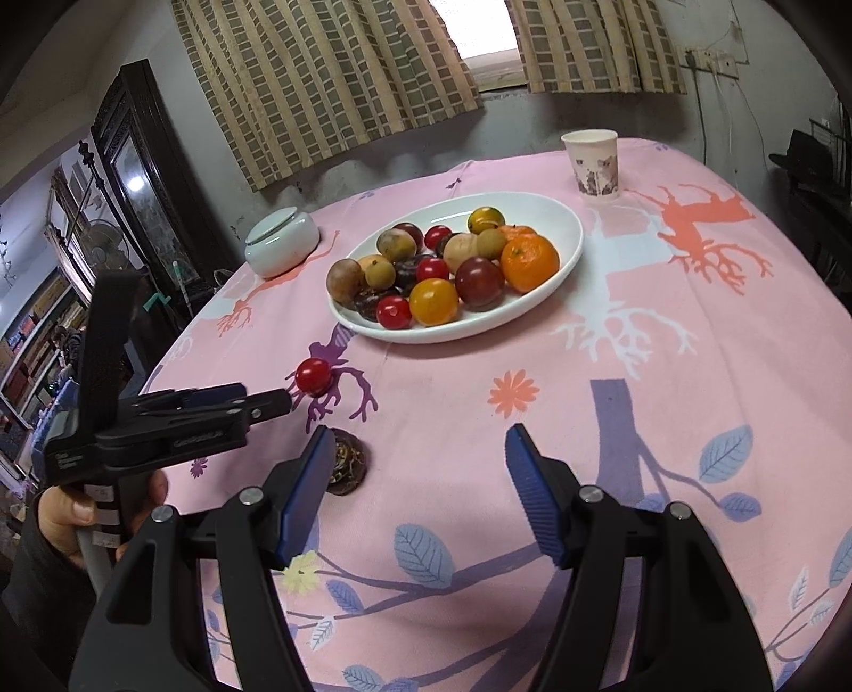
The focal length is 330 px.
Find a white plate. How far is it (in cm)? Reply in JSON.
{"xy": [554, 222], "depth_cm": 29.8}
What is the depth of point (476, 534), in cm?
14.9
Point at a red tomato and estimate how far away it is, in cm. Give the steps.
Pixel: (392, 311)
Endpoints: (376, 312), (411, 312)
Size in the image = 411 - 376 = 35 px
Real size: about 2.8 cm
Distance from the camera = focal length * real size / size in the image = 330 * 2.8 / 35 = 26.4 cm
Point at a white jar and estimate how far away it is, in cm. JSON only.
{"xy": [282, 241], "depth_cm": 47.5}
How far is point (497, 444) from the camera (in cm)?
18.2
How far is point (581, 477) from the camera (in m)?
0.148
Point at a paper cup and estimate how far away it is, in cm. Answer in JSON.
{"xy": [592, 150], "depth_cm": 28.4}
